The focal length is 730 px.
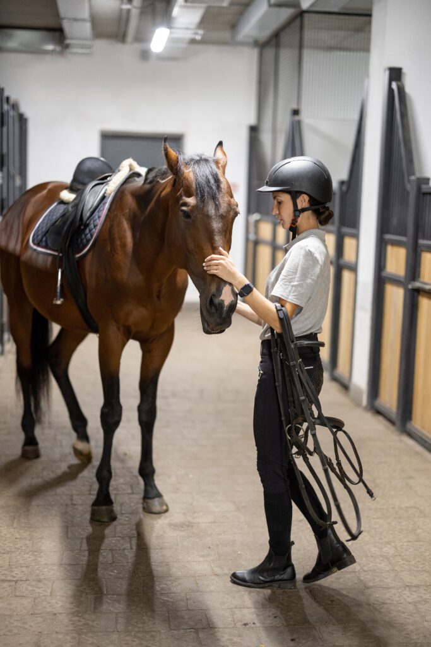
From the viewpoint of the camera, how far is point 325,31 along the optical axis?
7.71 meters

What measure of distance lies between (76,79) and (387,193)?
235 inches

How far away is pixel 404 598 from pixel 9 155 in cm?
582

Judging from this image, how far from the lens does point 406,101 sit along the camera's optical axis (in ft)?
15.2

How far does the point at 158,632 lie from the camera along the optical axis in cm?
220

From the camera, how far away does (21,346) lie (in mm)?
3850

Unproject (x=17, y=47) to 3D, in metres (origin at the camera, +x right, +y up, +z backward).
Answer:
(-2.39, 3.33, -8.77)

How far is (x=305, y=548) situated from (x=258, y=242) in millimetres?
6737

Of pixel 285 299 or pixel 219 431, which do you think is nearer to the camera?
pixel 285 299

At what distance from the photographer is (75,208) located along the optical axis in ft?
11.0

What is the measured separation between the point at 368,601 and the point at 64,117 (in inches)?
325

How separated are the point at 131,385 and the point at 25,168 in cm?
469

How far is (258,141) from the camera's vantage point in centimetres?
979

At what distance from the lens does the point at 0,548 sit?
109 inches

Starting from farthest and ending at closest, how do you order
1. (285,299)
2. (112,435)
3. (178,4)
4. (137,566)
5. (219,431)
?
1. (178,4)
2. (219,431)
3. (112,435)
4. (137,566)
5. (285,299)

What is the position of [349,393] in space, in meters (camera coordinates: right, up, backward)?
(0.97, -0.51, -5.29)

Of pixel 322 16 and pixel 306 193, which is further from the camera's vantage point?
pixel 322 16

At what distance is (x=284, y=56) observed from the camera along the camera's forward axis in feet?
27.6

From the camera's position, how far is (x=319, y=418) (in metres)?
2.18

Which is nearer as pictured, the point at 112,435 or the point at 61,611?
the point at 61,611

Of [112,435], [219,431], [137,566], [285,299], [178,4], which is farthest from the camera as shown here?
[178,4]

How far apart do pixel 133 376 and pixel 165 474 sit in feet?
6.99

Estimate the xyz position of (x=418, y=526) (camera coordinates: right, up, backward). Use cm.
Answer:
(86, -86, -308)
